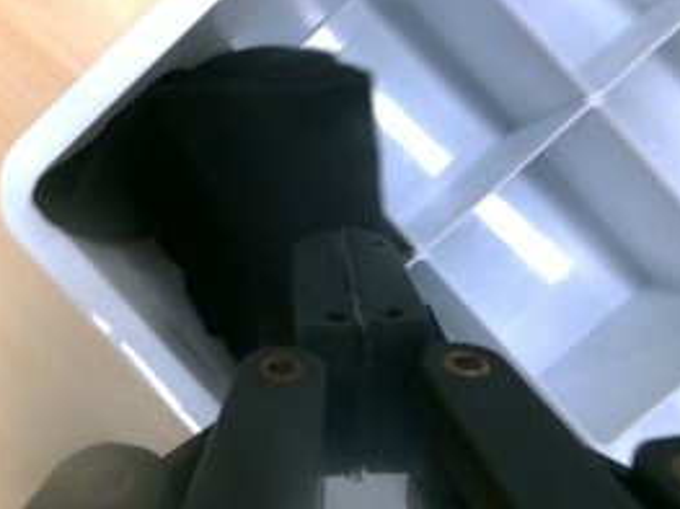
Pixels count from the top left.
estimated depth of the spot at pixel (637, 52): 15.5 centimeters
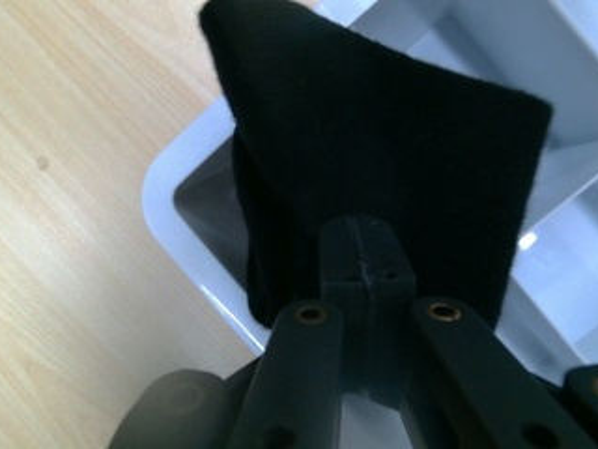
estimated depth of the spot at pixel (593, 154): 12.9 centimeters
